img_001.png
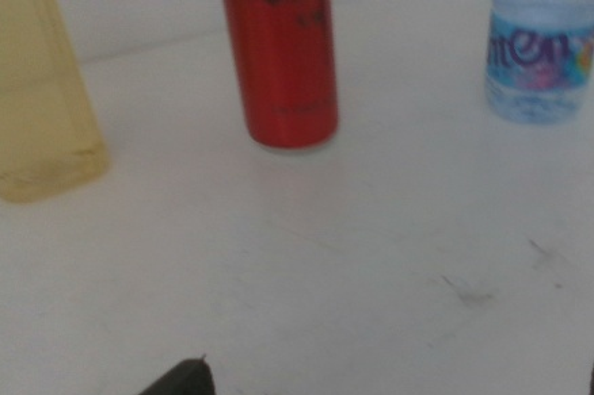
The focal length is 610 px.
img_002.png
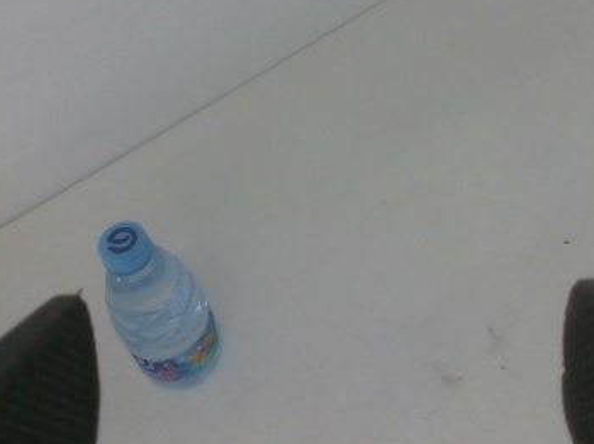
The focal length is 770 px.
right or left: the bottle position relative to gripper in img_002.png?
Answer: left
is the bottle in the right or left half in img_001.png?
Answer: right
